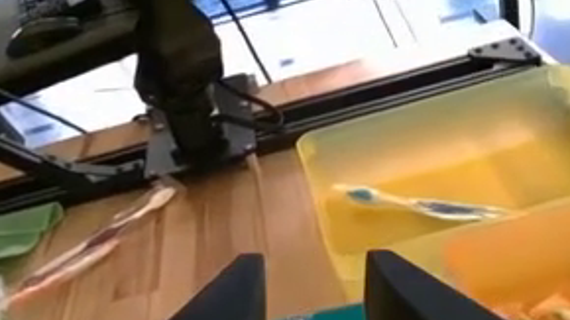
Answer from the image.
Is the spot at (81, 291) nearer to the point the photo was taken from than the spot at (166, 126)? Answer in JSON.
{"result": true}
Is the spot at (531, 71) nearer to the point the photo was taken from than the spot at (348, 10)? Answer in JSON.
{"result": true}
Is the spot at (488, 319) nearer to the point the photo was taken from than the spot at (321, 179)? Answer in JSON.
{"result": true}
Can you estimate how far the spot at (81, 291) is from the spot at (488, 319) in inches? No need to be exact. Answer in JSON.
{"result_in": 22}
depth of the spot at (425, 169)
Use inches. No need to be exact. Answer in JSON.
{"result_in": 24}
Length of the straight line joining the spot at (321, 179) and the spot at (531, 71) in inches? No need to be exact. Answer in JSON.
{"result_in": 9}
